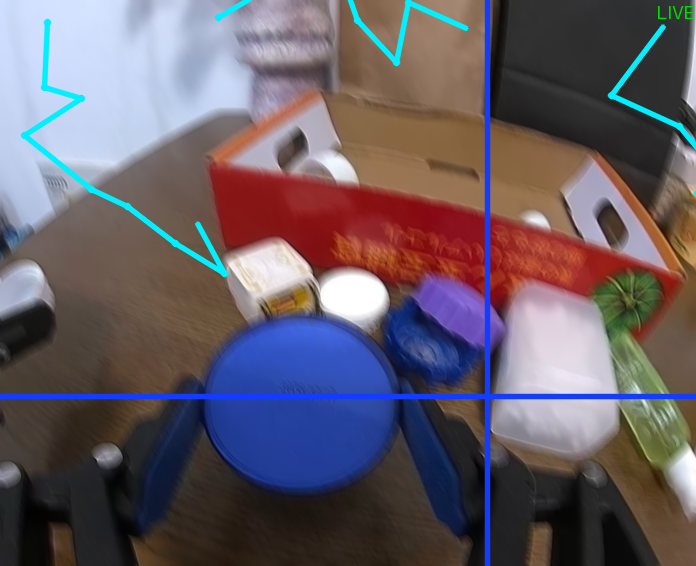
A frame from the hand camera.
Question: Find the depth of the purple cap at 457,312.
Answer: 176 millimetres

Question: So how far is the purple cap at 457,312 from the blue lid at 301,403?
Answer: 97 millimetres

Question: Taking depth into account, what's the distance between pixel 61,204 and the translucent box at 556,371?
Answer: 1260 millimetres

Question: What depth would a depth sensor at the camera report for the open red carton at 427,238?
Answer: 206 millimetres

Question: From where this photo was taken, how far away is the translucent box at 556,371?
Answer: 145 millimetres

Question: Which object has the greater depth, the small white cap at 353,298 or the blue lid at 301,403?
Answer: the small white cap

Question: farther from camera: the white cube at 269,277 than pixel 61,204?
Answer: no

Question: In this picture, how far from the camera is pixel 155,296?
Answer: 219 millimetres

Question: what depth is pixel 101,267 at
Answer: 237 millimetres

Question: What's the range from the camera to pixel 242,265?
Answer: 199 millimetres

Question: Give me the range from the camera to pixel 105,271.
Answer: 235 millimetres

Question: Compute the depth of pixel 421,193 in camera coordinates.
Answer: 346 millimetres

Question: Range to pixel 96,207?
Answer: 306 millimetres

